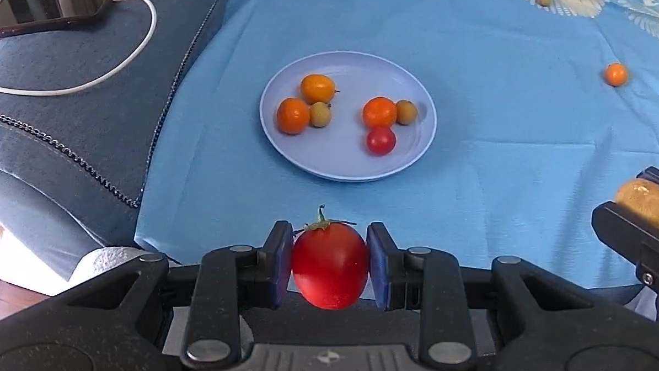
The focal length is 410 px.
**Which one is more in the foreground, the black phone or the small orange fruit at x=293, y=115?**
black phone

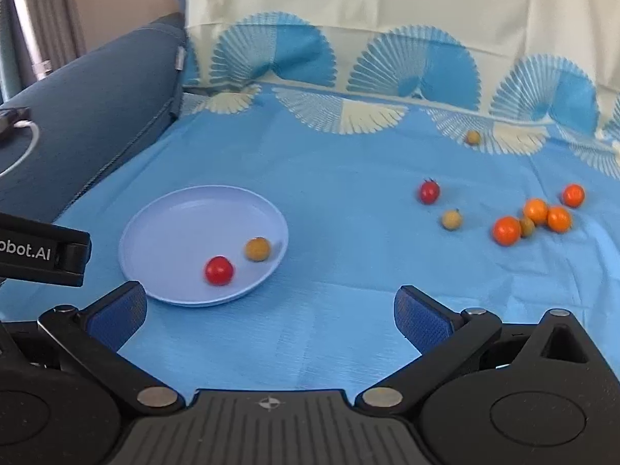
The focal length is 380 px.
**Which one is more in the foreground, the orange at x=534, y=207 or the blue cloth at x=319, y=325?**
blue cloth

